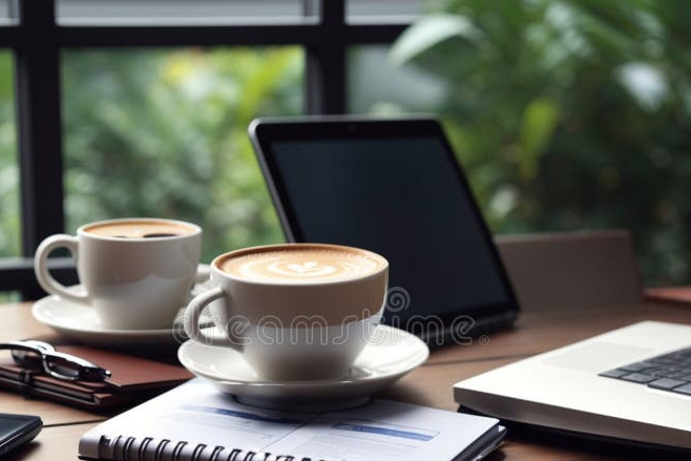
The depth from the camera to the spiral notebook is 84.7 centimeters.
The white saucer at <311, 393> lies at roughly 89.7 centimeters from the camera.
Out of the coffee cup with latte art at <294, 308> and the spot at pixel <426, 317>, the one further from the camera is the spot at pixel <426, 317>.
